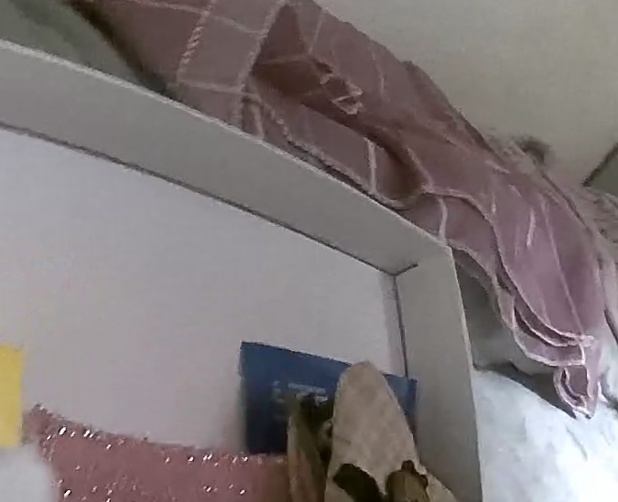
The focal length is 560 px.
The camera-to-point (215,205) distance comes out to 23.1 cm.
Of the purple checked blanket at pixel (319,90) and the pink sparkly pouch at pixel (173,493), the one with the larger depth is the purple checked blanket.
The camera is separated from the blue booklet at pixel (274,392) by 20.7 cm.
